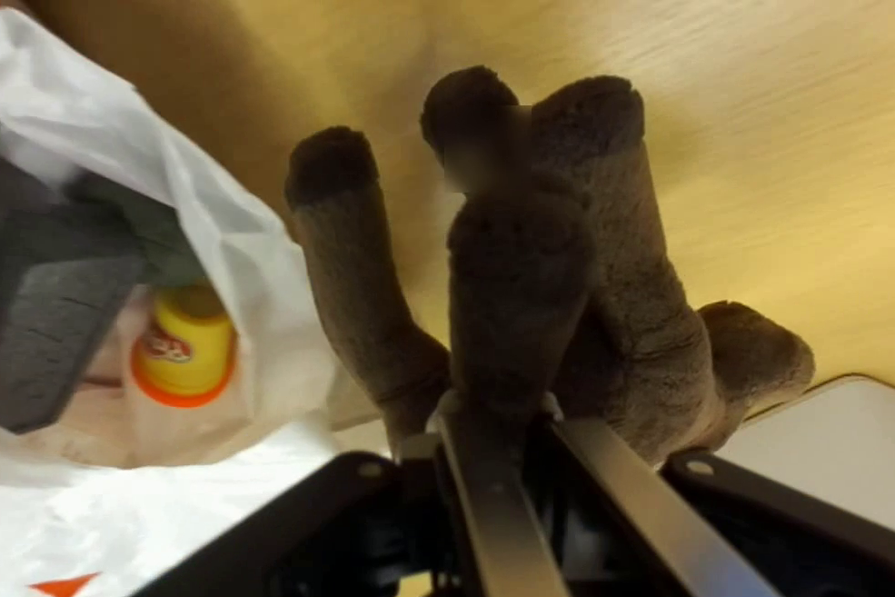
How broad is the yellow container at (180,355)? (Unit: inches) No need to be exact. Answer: Approximately 2 in.
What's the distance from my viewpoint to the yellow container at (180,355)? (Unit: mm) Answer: Roughly 333 mm.
